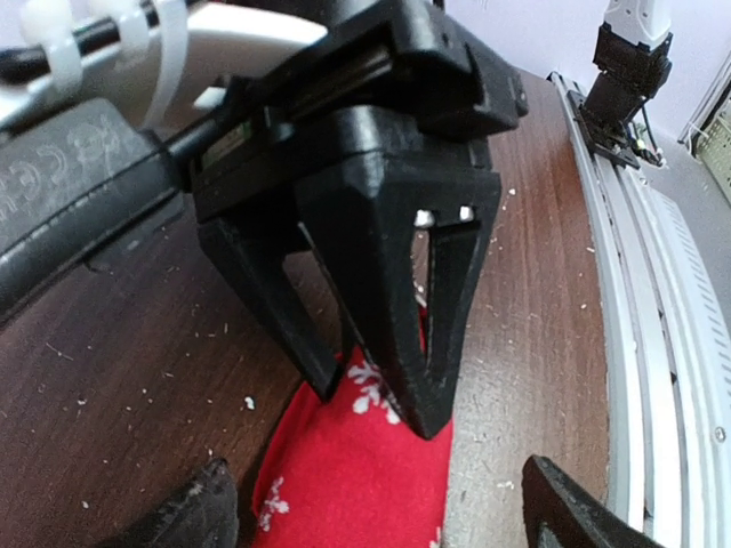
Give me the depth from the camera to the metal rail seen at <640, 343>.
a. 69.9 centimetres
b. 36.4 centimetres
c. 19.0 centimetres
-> c
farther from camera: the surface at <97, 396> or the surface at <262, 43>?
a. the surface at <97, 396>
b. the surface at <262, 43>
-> a
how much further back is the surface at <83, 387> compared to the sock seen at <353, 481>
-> 2.8 centimetres
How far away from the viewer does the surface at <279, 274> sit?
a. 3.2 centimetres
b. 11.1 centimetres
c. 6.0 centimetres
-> b
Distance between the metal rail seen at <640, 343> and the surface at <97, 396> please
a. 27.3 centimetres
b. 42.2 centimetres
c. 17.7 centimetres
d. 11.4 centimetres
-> a
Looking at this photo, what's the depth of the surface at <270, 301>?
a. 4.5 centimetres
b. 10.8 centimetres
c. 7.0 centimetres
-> b
